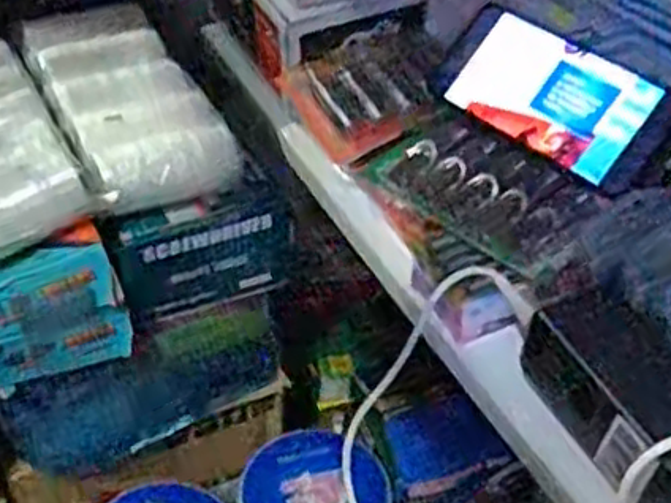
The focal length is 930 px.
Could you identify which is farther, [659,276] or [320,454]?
[320,454]

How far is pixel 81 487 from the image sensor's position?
26.64 inches

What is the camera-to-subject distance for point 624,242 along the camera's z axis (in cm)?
54.1

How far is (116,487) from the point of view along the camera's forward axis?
0.69 meters

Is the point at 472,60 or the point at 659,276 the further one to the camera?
the point at 472,60

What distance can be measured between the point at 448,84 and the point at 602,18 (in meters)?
0.11

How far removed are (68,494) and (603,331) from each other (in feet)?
1.29

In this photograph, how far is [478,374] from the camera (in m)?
0.57

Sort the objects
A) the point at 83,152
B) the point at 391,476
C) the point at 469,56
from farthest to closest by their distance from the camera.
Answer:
the point at 391,476, the point at 469,56, the point at 83,152

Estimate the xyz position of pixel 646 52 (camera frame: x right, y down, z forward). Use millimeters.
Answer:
(198, -127, 599)

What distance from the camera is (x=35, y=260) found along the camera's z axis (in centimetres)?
55.2

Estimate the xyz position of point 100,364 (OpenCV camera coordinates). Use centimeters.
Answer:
(-15.6, 7.5, 61.9)

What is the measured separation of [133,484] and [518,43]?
0.42 m

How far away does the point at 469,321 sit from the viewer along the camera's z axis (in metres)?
0.56

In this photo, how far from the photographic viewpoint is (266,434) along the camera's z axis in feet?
2.44

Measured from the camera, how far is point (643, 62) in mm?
600

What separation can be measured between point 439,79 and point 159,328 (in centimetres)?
25.6

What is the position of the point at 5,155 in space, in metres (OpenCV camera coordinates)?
(-0.204, -0.059, 0.571)

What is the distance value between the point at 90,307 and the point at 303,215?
155mm

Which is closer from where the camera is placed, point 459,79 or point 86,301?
point 86,301

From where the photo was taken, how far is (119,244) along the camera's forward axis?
0.58 m

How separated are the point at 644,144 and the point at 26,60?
420 mm

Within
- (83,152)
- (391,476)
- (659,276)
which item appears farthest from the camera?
(391,476)
